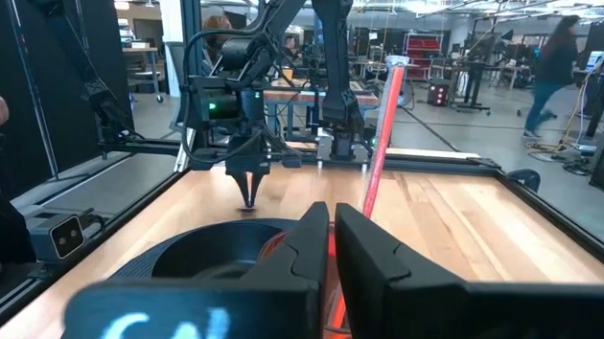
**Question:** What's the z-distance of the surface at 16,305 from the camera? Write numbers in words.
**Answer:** Thirty-three centimetres

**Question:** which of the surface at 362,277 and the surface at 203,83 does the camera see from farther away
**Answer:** The surface at 203,83

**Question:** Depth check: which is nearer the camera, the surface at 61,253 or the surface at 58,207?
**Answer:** The surface at 61,253

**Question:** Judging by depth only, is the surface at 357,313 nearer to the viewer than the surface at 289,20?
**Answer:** Yep

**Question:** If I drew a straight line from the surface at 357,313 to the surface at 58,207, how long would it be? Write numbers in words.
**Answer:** Two hundred twenty-three centimetres

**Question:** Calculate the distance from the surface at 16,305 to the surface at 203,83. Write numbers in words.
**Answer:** Thirty-four centimetres

